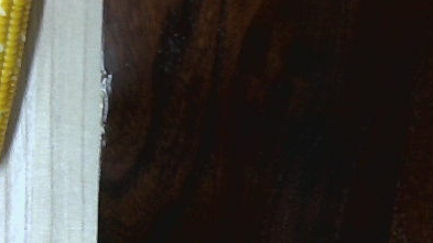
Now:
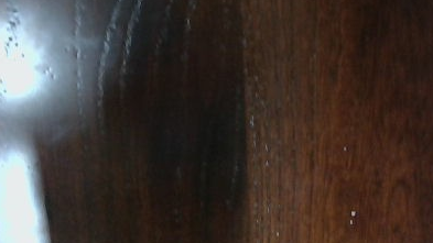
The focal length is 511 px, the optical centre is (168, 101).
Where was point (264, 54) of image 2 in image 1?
[414, 196]
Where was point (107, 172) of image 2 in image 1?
out of view
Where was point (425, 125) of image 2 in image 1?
out of view
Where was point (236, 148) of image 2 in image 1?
out of view
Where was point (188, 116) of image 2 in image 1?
[340, 241]
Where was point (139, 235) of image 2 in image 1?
out of view
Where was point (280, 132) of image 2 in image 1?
out of view
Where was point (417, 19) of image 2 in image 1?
out of view
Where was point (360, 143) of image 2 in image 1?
out of view
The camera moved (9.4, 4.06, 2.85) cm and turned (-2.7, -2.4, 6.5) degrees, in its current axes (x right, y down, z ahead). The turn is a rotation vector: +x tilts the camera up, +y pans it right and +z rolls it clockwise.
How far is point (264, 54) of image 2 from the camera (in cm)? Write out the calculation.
In image 1: (414, 196)
Lens distortion: small
Corrected for the turn = (414, 196) rotated by (2.7, 2.4, -6.5) degrees = (447, 143)
Shift in x = 447 - 264 = 183 px
Pixels from centre = 447 - 168 = 279 px
Depth = (focal length · move right - pixels from centre · move ahead) / shift = (511 · 9.4 - 279 · 2.85) / 183 = (4803.4 - 795.15) / 183 = 4008.25 / 183 = 21.9 cm
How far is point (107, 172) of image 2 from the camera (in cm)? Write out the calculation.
In image 1: out of view, so can't triangulate
Depth ≈ 22.9 cm
